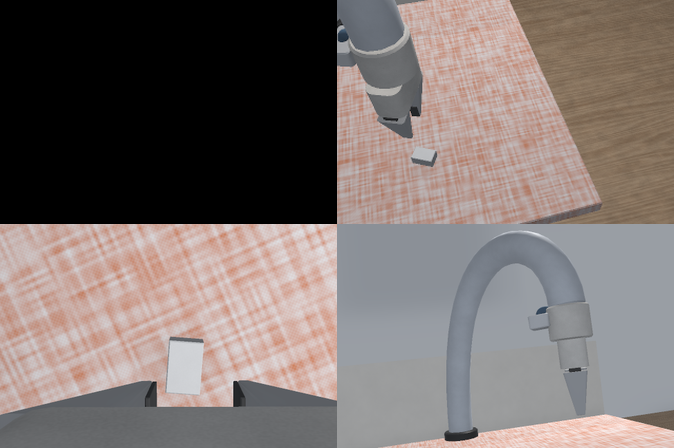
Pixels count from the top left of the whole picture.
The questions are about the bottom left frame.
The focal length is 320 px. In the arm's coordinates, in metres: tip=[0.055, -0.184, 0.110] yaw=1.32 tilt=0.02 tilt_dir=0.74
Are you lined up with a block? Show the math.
Block: at (184, 366)
Spot straight below the gripper: (192, 359)
Error right in the picture ≈ -0.006 m
Error up in the picture ≈ -0.005 m
Picture right, in the arm's axes = (cos(yaw), sin(yaw)) = (cos(1.32), sin(1.32)) = (0.248, 0.969)
Picture up, in the arm's axes = (-sin(yaw), cos(yaw)) = (-0.969, 0.248)
Move = error right × picture right + error up × picture up = -0.006 × (0.248, 0.969) + (-0.005) × (-0.969, 0.248) = (0.003, -0.007) m
Goal = tip + move = (0.055, -0.184) + (0.003, -0.007) = (0.058, -0.191) m
Length of the move = √(0.003² + (-0.007)²) = 0.008 m
Lined up (within 0.02 m)? 0.008 < 0.02, so yes
